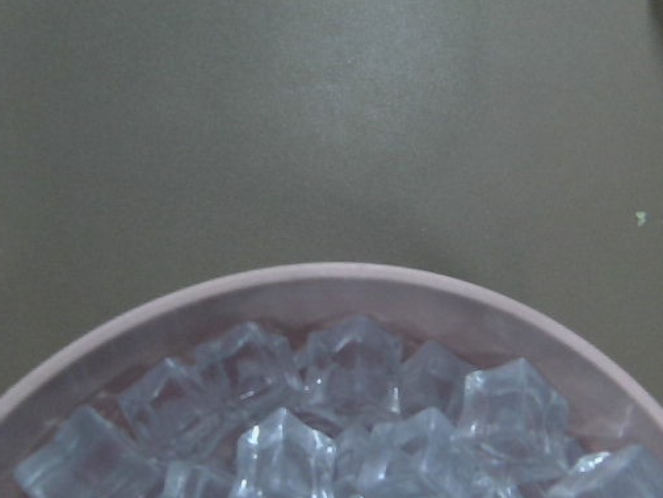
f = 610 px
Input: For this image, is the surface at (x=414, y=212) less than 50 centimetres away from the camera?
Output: Yes.
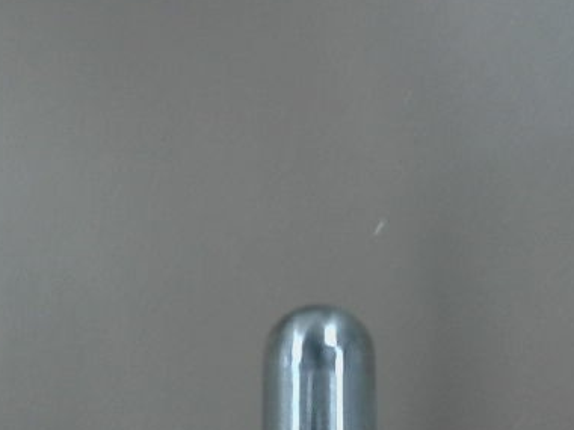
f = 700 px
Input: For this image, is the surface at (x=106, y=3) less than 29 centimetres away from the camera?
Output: No.
